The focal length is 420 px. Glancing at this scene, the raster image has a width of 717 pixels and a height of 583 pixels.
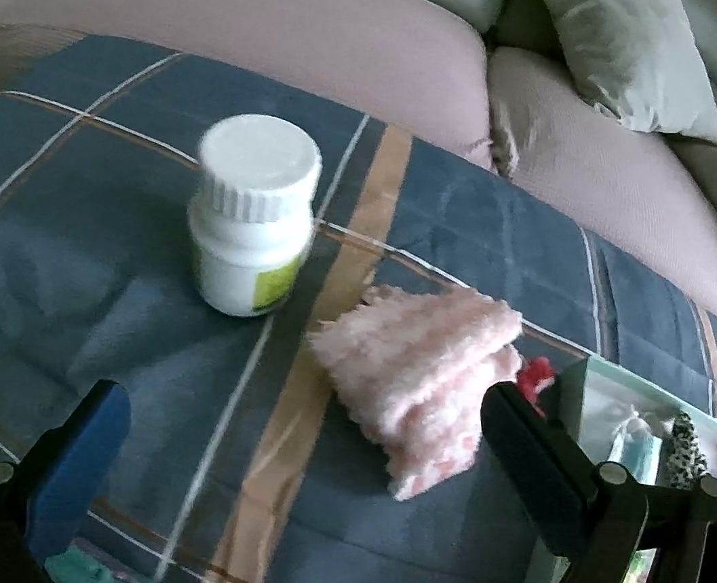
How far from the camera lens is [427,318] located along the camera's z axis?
0.19m

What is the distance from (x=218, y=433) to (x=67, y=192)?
0.17 m

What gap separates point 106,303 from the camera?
0.19 m

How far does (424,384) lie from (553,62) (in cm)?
78.6

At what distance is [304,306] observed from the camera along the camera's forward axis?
0.751ft

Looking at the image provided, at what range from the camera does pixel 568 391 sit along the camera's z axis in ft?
0.78

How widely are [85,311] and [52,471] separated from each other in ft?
0.49

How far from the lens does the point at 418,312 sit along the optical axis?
0.20 m

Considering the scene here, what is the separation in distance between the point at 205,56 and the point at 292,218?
0.30m

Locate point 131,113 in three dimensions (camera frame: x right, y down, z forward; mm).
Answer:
(-169, -134, 260)

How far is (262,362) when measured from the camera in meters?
0.20

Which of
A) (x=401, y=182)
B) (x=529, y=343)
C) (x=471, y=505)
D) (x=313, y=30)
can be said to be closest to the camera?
(x=471, y=505)

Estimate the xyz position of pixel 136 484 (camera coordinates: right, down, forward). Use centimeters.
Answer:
(-9.7, 9.0, 15.4)

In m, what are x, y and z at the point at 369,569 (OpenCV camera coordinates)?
(0.010, 0.132, 0.167)

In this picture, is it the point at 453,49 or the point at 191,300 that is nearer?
the point at 191,300

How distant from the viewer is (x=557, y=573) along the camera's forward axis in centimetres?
16.2

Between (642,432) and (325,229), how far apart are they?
0.845 ft

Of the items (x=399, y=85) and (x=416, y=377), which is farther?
(x=399, y=85)

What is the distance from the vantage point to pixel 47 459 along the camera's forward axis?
0.06 metres

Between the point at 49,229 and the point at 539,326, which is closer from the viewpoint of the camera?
the point at 49,229

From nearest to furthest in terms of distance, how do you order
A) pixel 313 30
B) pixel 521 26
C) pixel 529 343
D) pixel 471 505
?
1. pixel 471 505
2. pixel 529 343
3. pixel 313 30
4. pixel 521 26

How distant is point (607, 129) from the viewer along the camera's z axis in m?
0.53

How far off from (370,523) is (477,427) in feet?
0.23
